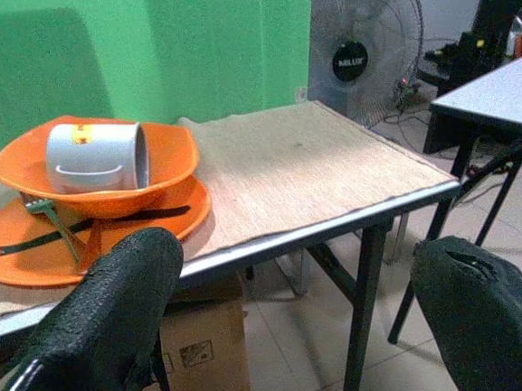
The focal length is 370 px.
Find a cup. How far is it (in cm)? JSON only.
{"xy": [99, 157], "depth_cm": 32.1}
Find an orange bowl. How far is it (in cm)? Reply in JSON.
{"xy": [19, 166], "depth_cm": 35.7}
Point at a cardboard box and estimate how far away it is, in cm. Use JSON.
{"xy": [202, 331], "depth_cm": 57.3}
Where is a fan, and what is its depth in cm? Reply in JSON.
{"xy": [366, 41], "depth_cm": 90.8}
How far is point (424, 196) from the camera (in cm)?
42.1
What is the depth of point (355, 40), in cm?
89.6
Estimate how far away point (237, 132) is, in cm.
57.3
